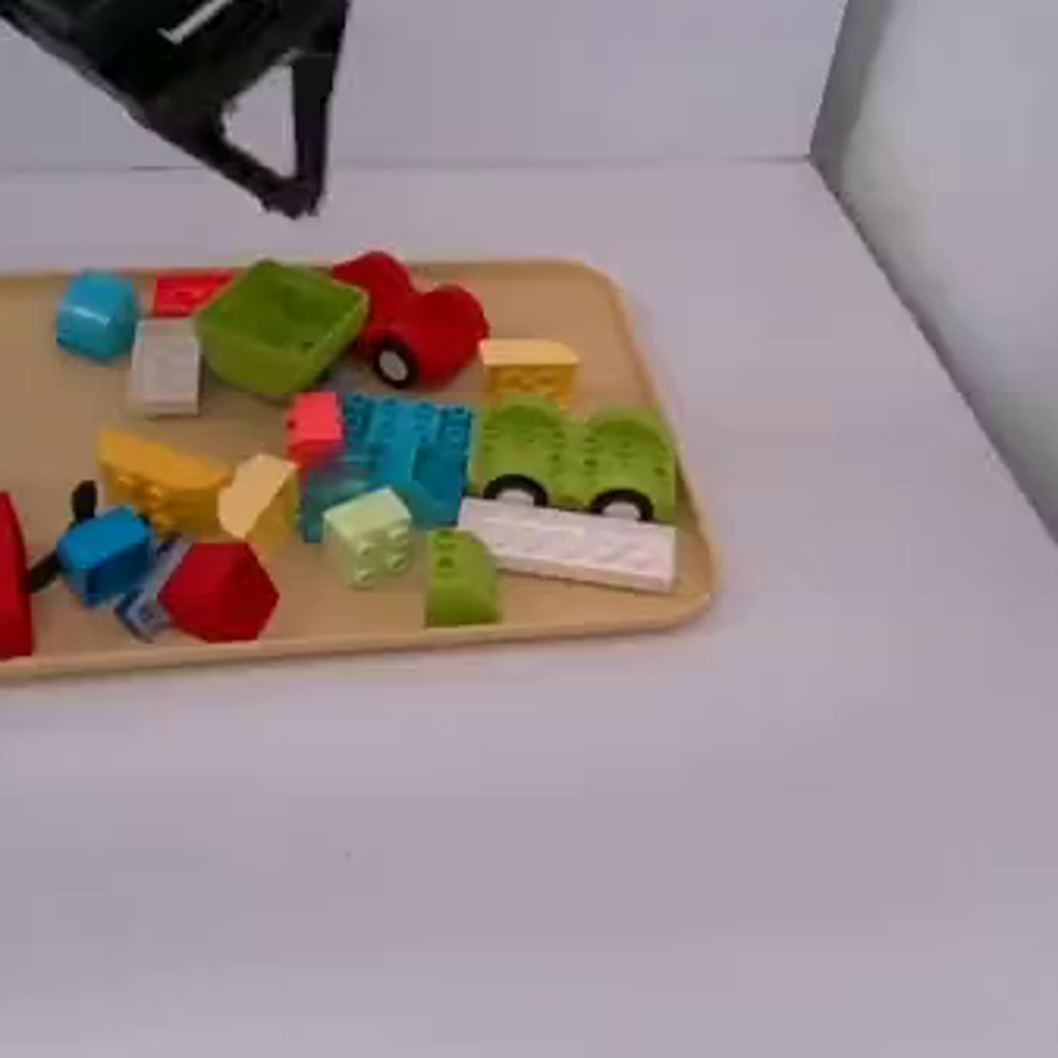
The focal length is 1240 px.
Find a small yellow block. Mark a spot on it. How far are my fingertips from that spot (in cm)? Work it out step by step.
Where the fingertips would meet: pixel (546, 959), depth ≈ 9.5 cm
Small yellow block: pixel (259, 507), depth ≈ 51.2 cm
Forward = object depth − fingertip depth = 51.2 − 9.5 = 41.7 cm
Right of the fingertips ≈ -11.6 cm
Down from the fingertips ≈ -3.5 cm
Distance = √(forward² + right² + down²) = √(41.7² + (-11.6)² + (-3.5)²) = 43.4 cm
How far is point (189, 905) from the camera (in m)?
0.42
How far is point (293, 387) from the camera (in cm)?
57.6
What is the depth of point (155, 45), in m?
0.33
